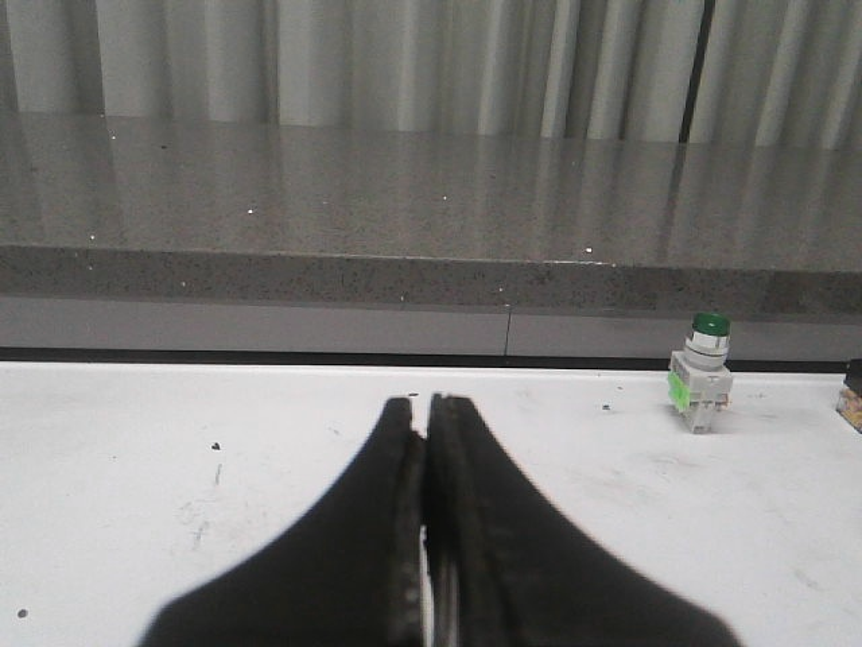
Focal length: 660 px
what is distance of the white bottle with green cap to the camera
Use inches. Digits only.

18

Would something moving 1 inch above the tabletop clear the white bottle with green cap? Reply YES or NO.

NO

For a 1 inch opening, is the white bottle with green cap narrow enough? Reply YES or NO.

NO

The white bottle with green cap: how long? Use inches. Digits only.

3

